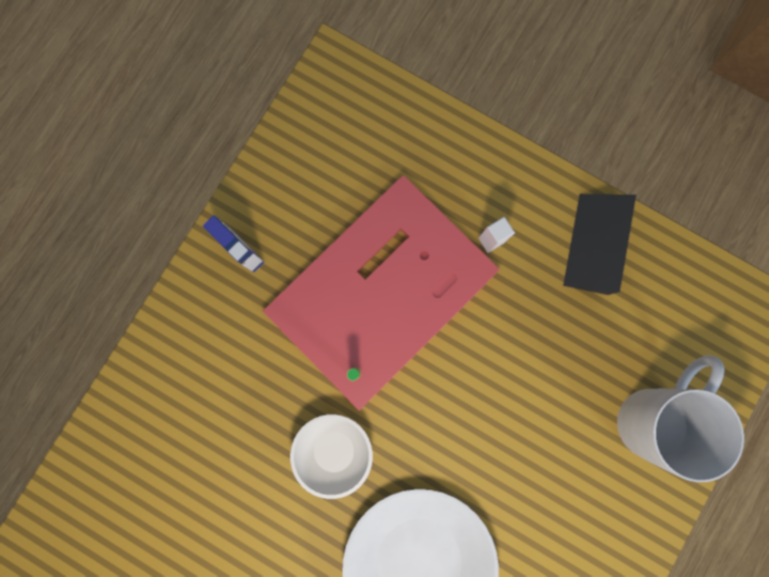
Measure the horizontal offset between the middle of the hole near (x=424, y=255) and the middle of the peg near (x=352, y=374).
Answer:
approx. 0.142 metres
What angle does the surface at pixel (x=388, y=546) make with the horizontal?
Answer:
approx. 0°
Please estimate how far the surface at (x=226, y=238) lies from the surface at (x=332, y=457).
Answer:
approx. 0.245 metres
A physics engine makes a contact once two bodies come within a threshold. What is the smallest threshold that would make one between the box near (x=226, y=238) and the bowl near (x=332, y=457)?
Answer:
approx. 0.165 metres
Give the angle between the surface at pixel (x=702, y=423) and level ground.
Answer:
approx. 87°
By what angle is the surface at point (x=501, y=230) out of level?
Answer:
approx. 0°
